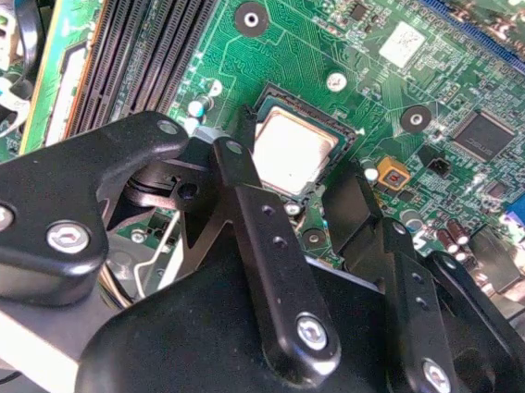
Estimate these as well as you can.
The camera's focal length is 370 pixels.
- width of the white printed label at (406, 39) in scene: 1.1 cm
